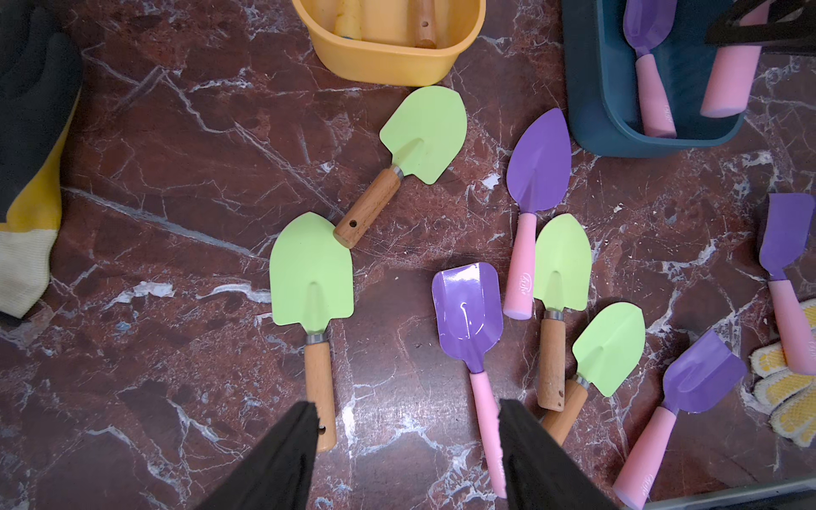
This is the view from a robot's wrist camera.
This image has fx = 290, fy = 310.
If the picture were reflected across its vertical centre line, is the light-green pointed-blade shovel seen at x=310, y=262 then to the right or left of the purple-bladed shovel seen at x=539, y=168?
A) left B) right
B

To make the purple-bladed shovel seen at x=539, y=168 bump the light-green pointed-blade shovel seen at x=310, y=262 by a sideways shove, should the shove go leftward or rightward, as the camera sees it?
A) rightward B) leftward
B

